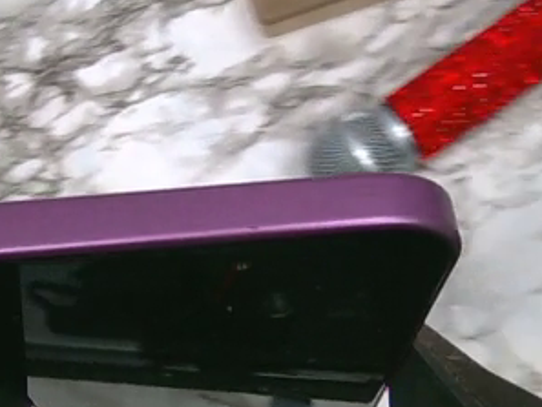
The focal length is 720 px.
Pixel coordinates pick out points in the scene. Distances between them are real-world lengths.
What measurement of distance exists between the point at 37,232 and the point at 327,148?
0.920ft

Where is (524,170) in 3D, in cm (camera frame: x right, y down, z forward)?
(13.6, -1.7, 39.0)

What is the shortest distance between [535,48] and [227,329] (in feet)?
0.99

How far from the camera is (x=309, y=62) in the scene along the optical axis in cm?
40.6

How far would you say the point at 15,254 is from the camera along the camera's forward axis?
0.08m

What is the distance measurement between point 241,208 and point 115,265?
17mm

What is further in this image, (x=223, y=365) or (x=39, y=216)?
(x=223, y=365)

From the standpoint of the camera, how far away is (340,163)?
13.83 inches

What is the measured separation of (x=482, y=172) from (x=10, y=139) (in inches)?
10.70

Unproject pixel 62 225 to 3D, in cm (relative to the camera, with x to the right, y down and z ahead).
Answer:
(-2.5, 0.3, 8.3)

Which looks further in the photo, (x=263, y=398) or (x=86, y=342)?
(x=263, y=398)

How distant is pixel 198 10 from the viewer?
1.360 feet

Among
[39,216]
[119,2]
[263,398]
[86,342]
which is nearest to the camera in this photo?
[39,216]

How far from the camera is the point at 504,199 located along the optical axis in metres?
0.39

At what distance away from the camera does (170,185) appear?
0.41 metres

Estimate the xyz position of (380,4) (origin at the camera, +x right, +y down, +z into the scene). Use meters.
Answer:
(0.060, -0.110, 0.404)

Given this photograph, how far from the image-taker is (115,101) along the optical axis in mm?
416

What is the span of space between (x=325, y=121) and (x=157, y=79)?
100mm

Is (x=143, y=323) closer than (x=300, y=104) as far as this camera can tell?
Yes

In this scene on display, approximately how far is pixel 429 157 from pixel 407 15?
87mm

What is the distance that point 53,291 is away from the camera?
9.1cm

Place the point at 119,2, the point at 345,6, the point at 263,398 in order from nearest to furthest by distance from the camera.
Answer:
the point at 263,398
the point at 345,6
the point at 119,2

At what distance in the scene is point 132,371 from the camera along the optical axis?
4.81 inches
